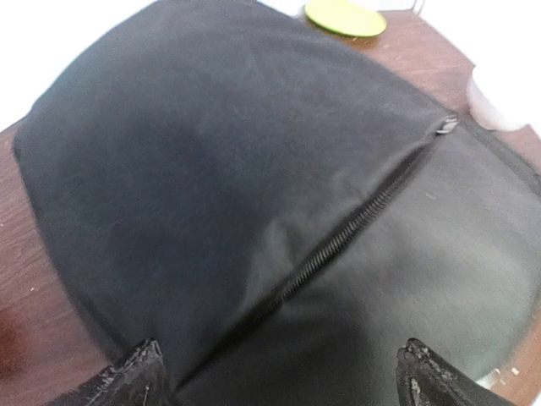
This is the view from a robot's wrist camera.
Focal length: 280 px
Could you check if pixel 90,28 is closer to the camera than 6 inches? (Y/N)
Answer:
N.
is the camera less than 9.5 inches away from pixel 367,14
(Y/N)
Answer:
N.
How far back from the lens is pixel 418,348 (inches)? Roughly is fine.
Answer:
~3 inches.
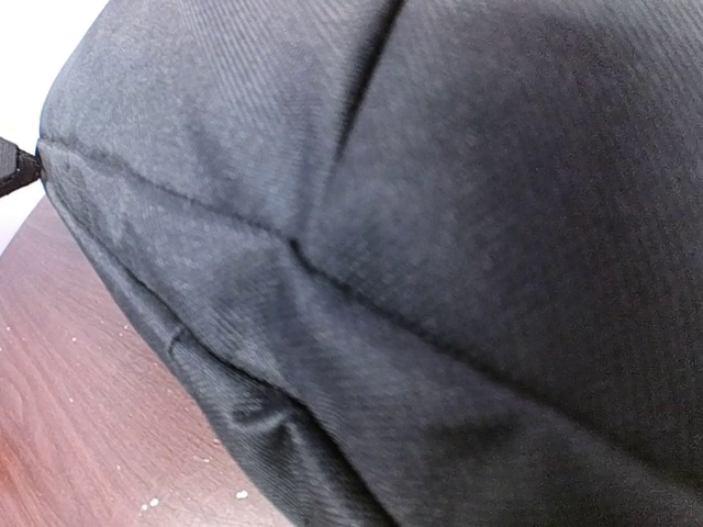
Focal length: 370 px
Could you check if pixel 140,489 is closer to the camera than 2.3 inches? (Y/N)
Answer:
N.
is the camera less than 11 inches away from pixel 201,443
(Y/N)
Answer:
Y.
How far back from the lens is pixel 129,479 (inches)? Roughly is fine.
Answer:
~6 inches.
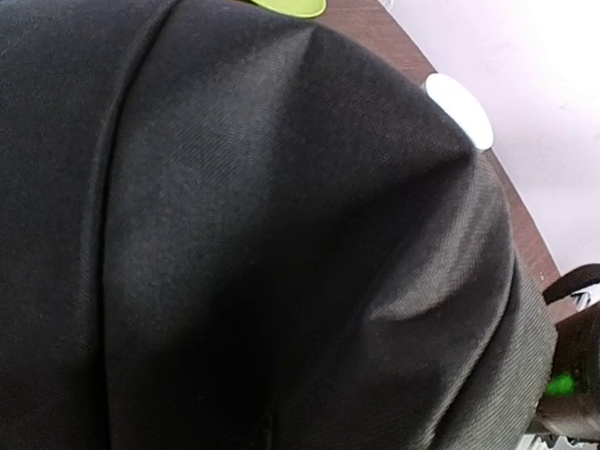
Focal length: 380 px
Could you check if pixel 304,141 is closer to the camera than 4 inches? (Y/N)
Answer:
Y.
is the camera less than 56 inches away from pixel 504,149
(Y/N)
Answer:
Y.
How far back from the lens is pixel 284,297 (inches)? Roughly is fine.
Answer:
~3 inches.
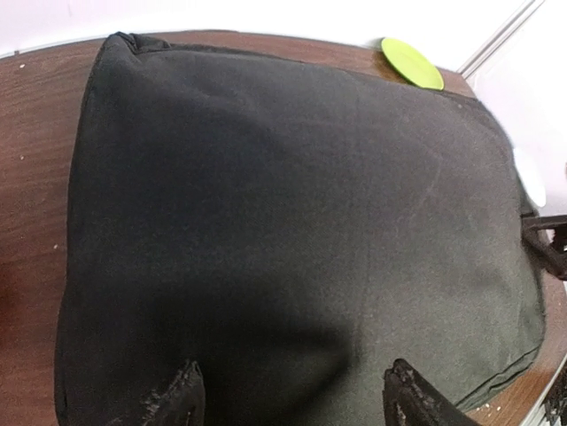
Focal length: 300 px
Could you check if pixel 281,201 is closer to the camera than 2 inches? (Y/N)
Answer:
N.
is the camera less than 8 inches away from pixel 482,410
(Y/N)
Answer:
N.
How far back from the lens is pixel 319,219 (inches)? Roughly is fine.
Answer:
~5 inches.
